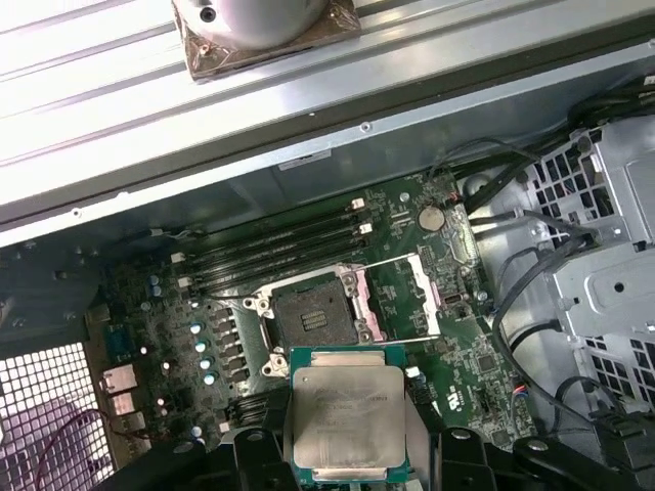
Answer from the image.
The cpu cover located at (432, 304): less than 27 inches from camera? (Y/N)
Y
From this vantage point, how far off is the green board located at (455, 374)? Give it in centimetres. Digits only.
32.0
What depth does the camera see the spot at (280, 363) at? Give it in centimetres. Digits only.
31.9
